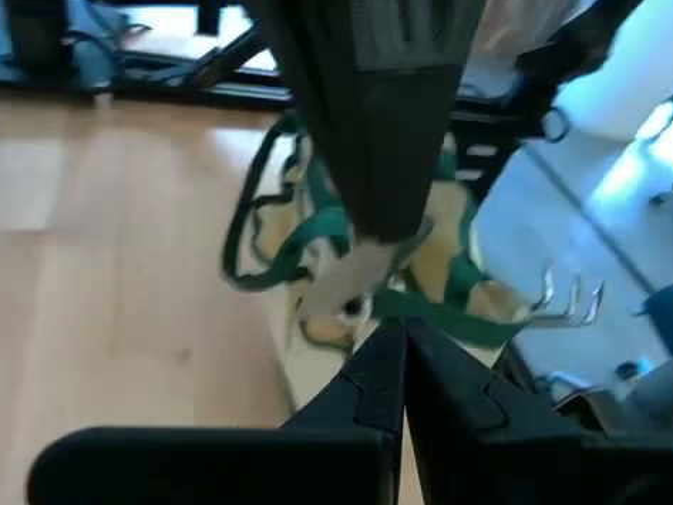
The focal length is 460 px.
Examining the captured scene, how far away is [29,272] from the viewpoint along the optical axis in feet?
1.065

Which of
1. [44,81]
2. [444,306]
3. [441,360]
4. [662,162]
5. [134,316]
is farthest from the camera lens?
[662,162]

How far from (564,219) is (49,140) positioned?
2185 millimetres

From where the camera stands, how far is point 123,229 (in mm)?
371

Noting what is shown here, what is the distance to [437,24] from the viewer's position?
3.18 inches

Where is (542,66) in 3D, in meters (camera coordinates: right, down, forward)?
(0.279, -0.252, 0.608)

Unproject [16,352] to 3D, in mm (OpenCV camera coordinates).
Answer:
(-194, 61, 285)

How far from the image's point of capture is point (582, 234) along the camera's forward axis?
2097 mm

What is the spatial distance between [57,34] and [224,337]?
33.5cm

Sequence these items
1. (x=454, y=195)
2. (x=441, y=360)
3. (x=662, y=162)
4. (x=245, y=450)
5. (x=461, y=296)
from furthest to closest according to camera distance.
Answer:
(x=662, y=162) → (x=454, y=195) → (x=461, y=296) → (x=441, y=360) → (x=245, y=450)

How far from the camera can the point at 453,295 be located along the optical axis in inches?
9.53

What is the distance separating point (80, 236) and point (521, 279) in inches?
66.28

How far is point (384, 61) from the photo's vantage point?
79 mm

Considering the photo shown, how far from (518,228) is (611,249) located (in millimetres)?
487

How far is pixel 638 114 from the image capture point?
290.4cm

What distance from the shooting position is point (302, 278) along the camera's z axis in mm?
221

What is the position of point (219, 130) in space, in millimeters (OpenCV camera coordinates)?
(-123, -130, 495)

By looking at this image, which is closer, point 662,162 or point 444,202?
point 444,202

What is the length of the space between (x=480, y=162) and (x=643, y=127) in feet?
10.682

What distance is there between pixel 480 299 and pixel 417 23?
0.178 metres

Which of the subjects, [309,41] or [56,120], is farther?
[56,120]

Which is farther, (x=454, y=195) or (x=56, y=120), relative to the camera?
(x=56, y=120)

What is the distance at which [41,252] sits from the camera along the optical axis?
338 millimetres
